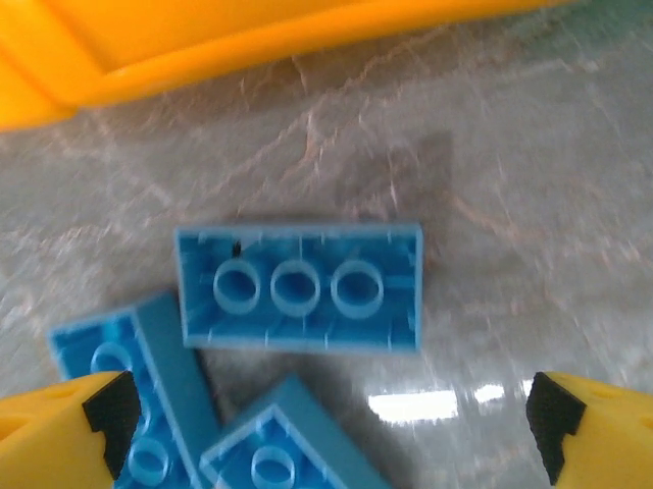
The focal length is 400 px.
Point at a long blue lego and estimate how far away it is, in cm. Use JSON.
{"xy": [275, 287], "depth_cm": 10.3}
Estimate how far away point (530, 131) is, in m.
0.108
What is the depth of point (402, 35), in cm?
10.9
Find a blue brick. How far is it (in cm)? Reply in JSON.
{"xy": [284, 443], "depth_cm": 11.3}
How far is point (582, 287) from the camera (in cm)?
11.2
